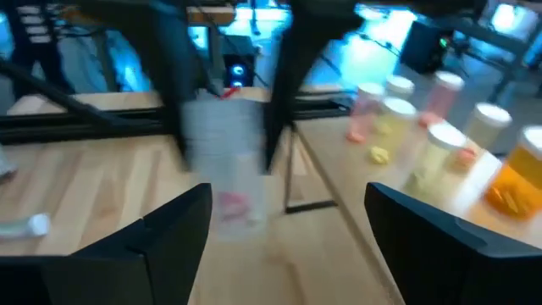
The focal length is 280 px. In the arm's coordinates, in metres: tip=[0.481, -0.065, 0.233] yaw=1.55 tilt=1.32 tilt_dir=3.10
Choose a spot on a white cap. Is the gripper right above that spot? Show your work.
White cap: pixel (446, 136)
Going straight down, the gripper lands: below the picture
Gap right in the picture ≈ 0.126 m
Gap up in the picture ≈ 0.095 m
Picture right, in the arm's axes = (cos(yaw), sin(yaw)) = (cos(1.55), sin(1.55)) = (0.021, 1.000)
Picture up, in the arm's axes = (-sin(yaw), cos(yaw)) = (-1.000, 0.021)
Move = gap right × picture right + gap up × picture up = 0.126 × (0.021, 1.000) + 0.095 × (-1.000, 0.021) = (-0.092, 0.128) m
Target = tip + move = (0.481, -0.065) + (-0.092, 0.128) = (0.389, 0.063) m
Length of the move = √((-0.092)² + 0.128²) = 0.158 m
Lined up (within 0.02 m)? 0.158 ≥ 0.02, so no
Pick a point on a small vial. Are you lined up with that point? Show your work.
Small vial: pixel (449, 81)
Going straight down, the gripper lands: below the picture
Gap right in the picture ≈ 0.187 m
Gap up in the picture ≈ 0.204 m
Picture right, in the arm's axes = (cos(yaw), sin(yaw)) = (cos(1.55), sin(1.55)) = (0.021, 1.000)
Picture up, in the arm's axes = (-sin(yaw), cos(yaw)) = (-1.000, 0.021)
Move = gap right × picture right + gap up × picture up = 0.187 × (0.021, 1.000) + 0.204 × (-1.000, 0.021) = (-0.200, 0.191) m
Target = tip + move = (0.481, -0.065) + (-0.200, 0.191) = (0.281, 0.126) m
Length of the move = √((-0.200)² + 0.191²) = 0.277 m
Lined up (within 0.02 m)? 0.277 ≥ 0.02, so no
